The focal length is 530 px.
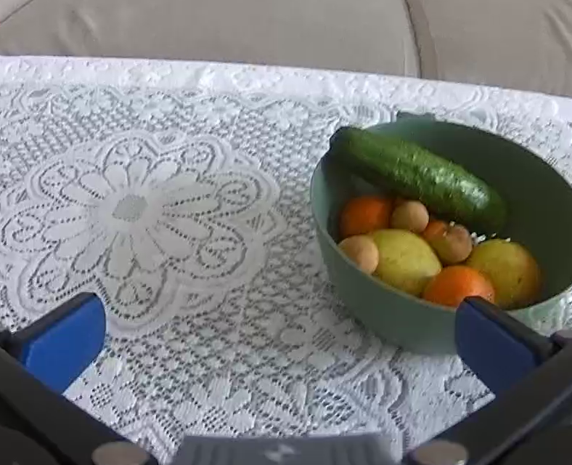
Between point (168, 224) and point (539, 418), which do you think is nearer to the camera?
point (539, 418)

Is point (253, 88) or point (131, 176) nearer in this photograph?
point (131, 176)

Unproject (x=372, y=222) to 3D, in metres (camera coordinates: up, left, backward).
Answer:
(0.007, -0.062, -0.389)

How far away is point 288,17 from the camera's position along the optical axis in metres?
0.81

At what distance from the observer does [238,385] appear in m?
0.34

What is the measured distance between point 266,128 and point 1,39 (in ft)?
1.82

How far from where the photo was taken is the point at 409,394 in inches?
13.35

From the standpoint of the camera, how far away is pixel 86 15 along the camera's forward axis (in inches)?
31.60

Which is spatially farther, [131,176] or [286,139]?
[286,139]

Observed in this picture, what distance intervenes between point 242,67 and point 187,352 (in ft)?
1.39

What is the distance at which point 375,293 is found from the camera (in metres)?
0.31

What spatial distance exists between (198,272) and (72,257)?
0.11 m

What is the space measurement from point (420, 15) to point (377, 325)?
685mm

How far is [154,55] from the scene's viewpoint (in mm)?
722

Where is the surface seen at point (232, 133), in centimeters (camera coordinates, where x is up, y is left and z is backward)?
(10.2, 5.5, -55.7)

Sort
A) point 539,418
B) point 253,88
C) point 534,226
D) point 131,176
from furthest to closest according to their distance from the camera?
1. point 253,88
2. point 131,176
3. point 534,226
4. point 539,418

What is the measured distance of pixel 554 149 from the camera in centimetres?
55.3

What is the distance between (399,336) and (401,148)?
0.13m

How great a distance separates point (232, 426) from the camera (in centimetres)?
32.2

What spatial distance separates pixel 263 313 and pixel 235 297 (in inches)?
0.98

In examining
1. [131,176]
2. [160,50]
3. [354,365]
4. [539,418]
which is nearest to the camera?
[539,418]

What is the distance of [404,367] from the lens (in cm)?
35.5

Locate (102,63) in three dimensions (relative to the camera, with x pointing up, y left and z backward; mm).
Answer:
(223, 248, -680)
